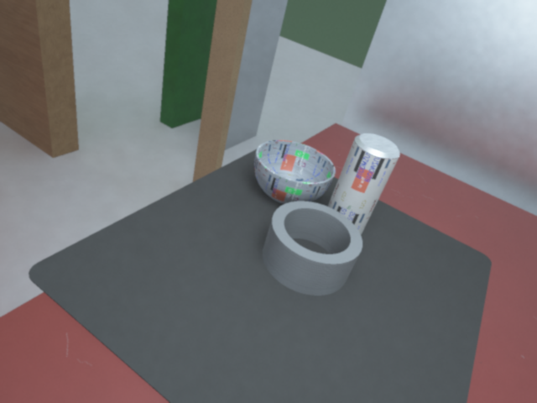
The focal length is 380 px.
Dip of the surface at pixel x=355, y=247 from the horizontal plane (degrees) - 0°
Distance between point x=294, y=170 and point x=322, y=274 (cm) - 22.8 centimeters
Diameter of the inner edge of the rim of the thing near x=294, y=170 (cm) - 10.6 centimeters
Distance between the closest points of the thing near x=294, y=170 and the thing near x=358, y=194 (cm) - 1.7 centimeters
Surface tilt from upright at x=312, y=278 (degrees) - 0°
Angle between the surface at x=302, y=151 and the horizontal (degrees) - 86°
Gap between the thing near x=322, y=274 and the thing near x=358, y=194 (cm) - 0.6 centimeters
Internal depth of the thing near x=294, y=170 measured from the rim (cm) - 5.2 centimeters
